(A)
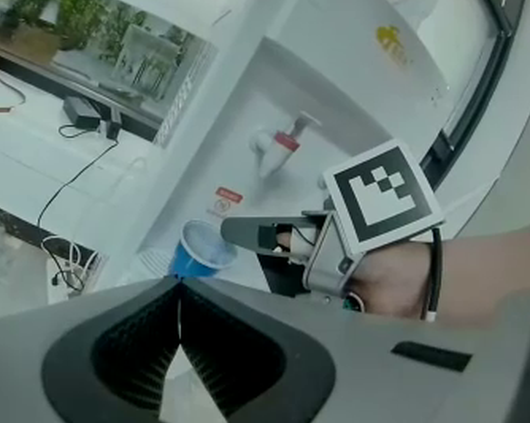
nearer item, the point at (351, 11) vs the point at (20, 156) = The point at (351, 11).
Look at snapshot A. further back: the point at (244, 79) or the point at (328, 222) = The point at (244, 79).
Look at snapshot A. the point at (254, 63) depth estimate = 0.212 m.
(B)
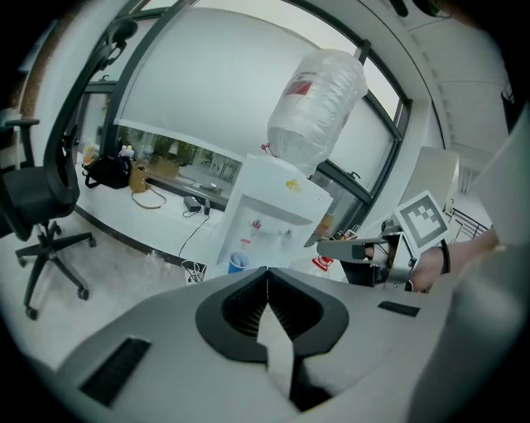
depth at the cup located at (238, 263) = 0.408 m.
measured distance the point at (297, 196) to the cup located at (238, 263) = 0.296 m.
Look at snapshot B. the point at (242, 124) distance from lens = 0.772 m.
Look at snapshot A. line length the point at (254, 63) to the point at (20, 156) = 0.588 m.
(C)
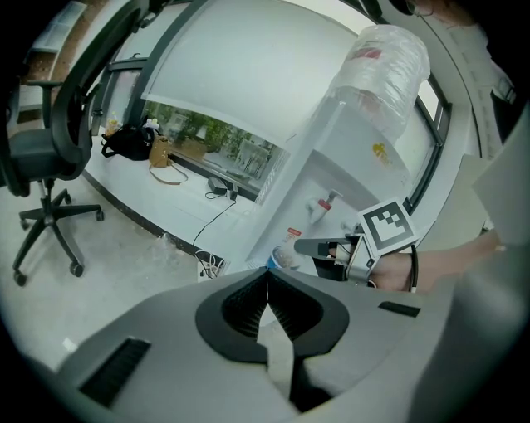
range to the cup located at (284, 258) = 0.286 m.
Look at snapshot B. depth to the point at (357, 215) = 1.292 m.
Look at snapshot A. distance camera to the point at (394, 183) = 0.166 m.
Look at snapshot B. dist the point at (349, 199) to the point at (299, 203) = 1.223 m.
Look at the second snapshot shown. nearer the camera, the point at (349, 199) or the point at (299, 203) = The point at (299, 203).
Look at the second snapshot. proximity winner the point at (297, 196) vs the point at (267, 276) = The point at (267, 276).
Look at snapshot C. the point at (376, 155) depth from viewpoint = 0.175 m.
